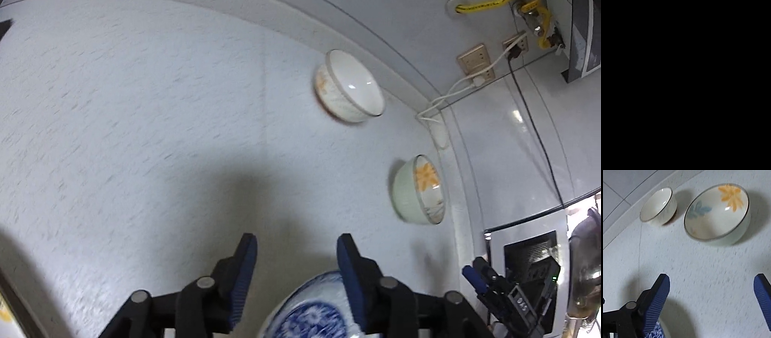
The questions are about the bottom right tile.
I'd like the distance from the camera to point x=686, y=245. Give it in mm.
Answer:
347
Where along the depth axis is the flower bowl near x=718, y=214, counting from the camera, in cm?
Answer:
29.4
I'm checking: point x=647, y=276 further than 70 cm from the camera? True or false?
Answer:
false
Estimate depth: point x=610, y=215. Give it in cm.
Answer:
52.9
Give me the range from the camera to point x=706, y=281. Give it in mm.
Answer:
274
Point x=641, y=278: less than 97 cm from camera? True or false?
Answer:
true
